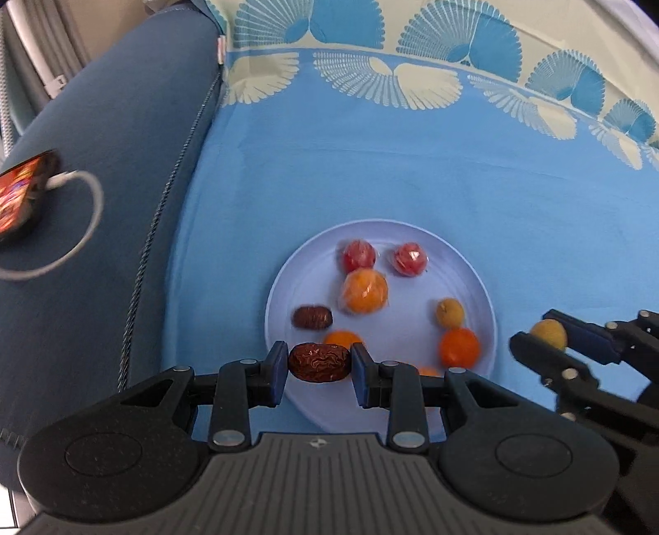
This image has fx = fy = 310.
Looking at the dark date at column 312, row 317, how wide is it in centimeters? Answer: 2.1 cm.
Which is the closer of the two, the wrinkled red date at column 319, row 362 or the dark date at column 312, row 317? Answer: The wrinkled red date.
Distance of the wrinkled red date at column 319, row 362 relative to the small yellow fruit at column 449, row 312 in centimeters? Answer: 16.2 cm.
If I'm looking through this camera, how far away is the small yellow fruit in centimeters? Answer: 24.9 cm.
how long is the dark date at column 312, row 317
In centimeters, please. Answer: 3.4 cm.
